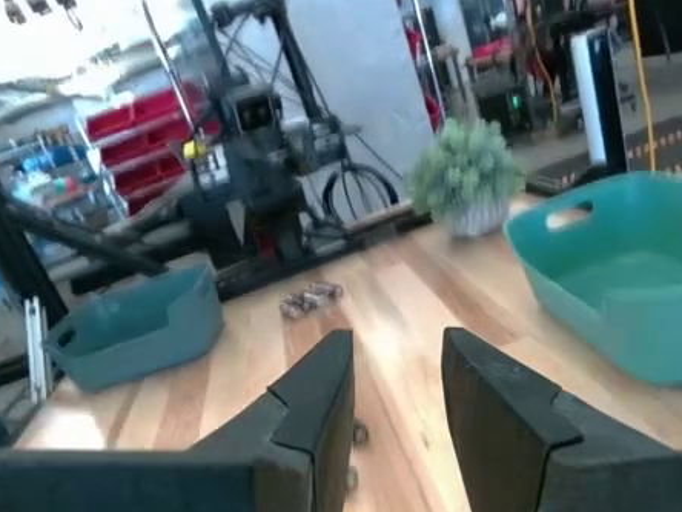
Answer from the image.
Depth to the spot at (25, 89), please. 3020 mm.
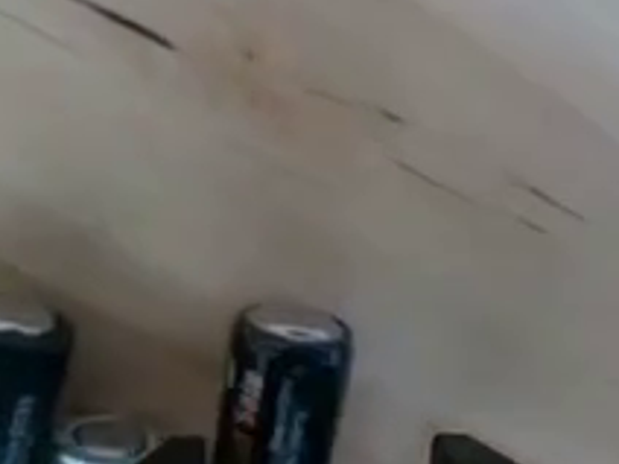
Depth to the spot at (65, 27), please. 101 mm.
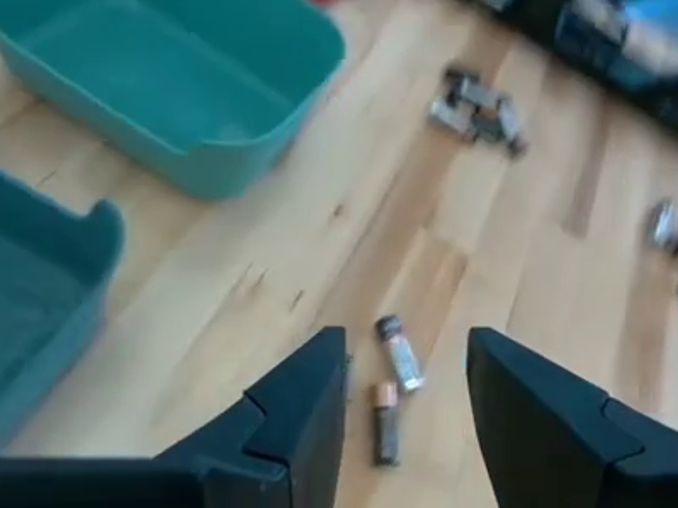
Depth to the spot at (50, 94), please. 342 mm.
